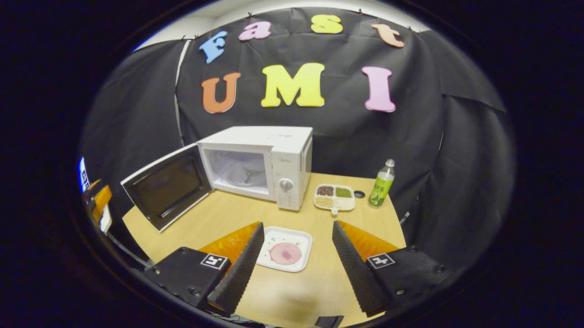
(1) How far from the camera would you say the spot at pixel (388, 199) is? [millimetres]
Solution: 536 millimeters
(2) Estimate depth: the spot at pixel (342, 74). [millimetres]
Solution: 608 millimeters
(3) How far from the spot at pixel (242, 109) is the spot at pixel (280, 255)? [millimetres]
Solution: 849 millimeters
